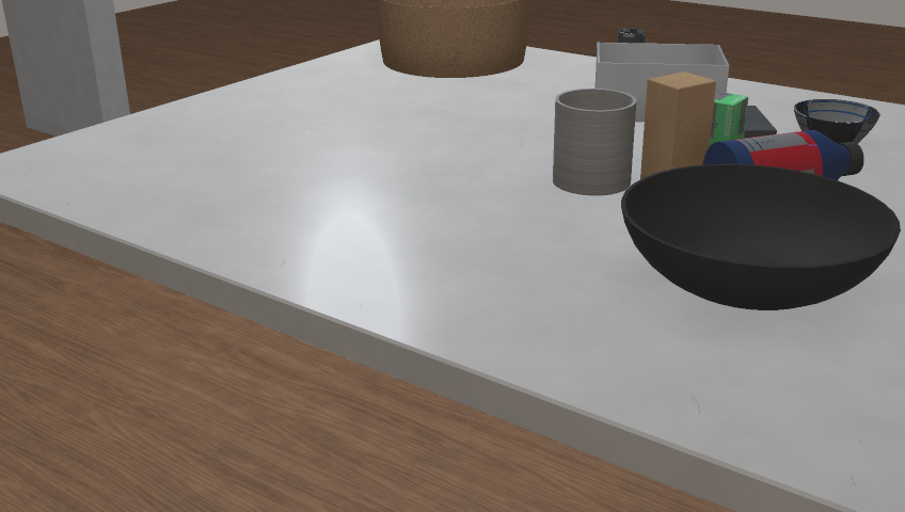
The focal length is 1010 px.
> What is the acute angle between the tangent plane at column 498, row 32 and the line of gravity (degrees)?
2°.
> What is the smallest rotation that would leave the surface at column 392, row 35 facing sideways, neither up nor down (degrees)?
3°.
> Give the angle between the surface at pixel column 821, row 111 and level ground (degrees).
65°.
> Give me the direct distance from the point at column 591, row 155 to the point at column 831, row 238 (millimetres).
224 mm.
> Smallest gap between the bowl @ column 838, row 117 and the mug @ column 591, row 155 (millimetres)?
190 mm.
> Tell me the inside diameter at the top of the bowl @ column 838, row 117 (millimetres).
80 mm.
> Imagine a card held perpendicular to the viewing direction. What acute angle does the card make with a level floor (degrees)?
65°.
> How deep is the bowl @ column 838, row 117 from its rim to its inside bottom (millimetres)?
30 mm.
